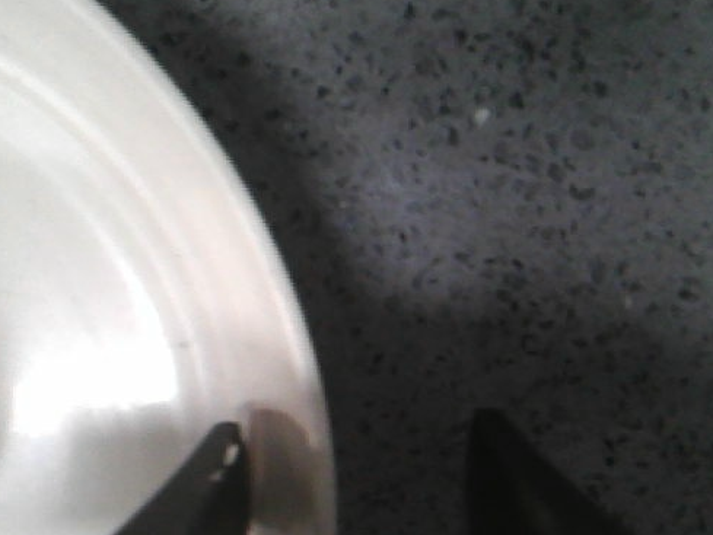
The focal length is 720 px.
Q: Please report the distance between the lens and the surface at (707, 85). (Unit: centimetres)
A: 12.6 centimetres
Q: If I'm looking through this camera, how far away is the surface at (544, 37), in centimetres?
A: 12.7 centimetres
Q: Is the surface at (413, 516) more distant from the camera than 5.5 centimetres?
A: yes
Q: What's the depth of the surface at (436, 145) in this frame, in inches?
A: 5.1 inches
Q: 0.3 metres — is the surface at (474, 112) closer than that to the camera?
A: yes
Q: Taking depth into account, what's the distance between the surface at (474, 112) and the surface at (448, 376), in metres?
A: 0.048 metres
